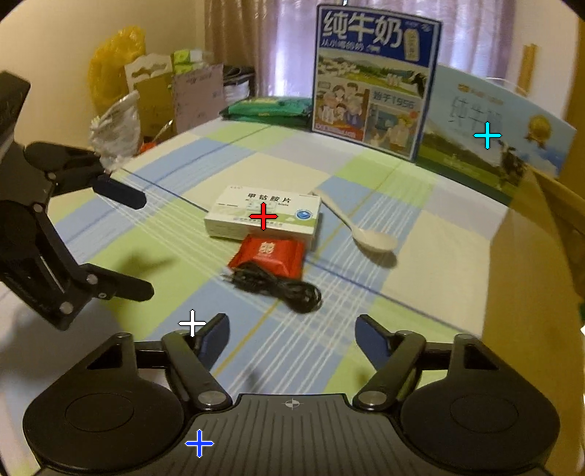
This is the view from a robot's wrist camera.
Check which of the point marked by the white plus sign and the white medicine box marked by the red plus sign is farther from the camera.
The white medicine box marked by the red plus sign.
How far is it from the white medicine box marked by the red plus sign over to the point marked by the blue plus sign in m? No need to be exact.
About 0.25 m.
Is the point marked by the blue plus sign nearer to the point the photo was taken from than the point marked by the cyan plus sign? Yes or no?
Yes.
